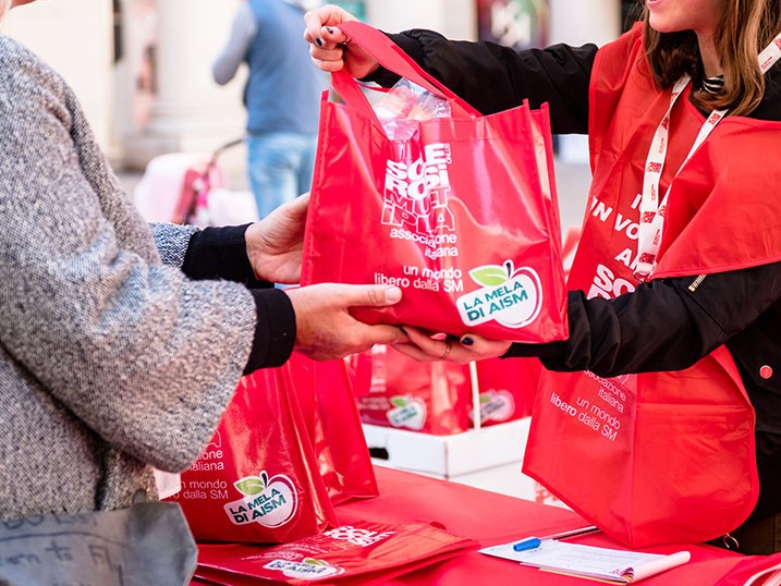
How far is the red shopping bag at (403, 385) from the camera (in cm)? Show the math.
Edge pixels: (350, 379), (473, 398)
Actual size parallel to the image plane ≈ 29.0 cm
Apparent size = sqrt((473 - 350)^2 + (398 - 379)^2) = 124 px
Focal length ≈ 1450 px
Depth = focal length * actual size / apparent size = 1450 * 29.0 / 124 = 339.1 cm
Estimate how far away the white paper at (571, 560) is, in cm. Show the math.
Edge pixels: (481, 548), (678, 566)
Actual size parallel to the image plane ≈ 29.7 cm
Apparent size = sqrt((678 - 481)^2 + (566 - 548)^2) = 198 px
Depth = focal length * actual size / apparent size = 1450 * 29.7 / 198 = 217.5 cm
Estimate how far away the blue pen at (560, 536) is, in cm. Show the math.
Edge pixels: (512, 547), (598, 530)
Actual size parallel to the image plane ≈ 13.9 cm
Apparent size = sqrt((598 - 512)^2 + (547 - 530)^2) = 88 px
Depth = focal length * actual size / apparent size = 1450 * 13.9 / 88 = 229.0 cm
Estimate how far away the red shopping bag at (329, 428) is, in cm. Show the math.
Edge pixels: (301, 354), (344, 502)
Actual size parallel to the image plane ≈ 27.7 cm
Apparent size = sqrt((344 - 301)^2 + (502 - 354)^2) = 154 px
Depth = focal length * actual size / apparent size = 1450 * 27.7 / 154 = 260.8 cm
